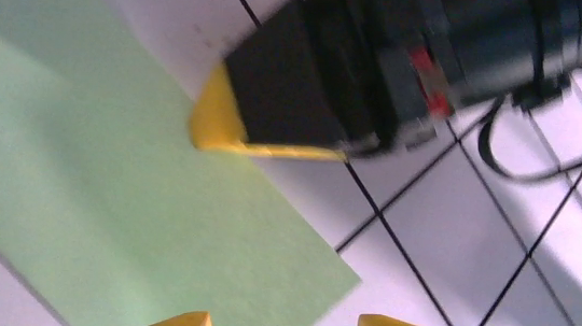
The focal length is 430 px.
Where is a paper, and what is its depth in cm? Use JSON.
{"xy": [65, 155], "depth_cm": 18.1}
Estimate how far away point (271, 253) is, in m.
0.21
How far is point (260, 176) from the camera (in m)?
0.22
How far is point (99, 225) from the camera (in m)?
0.18
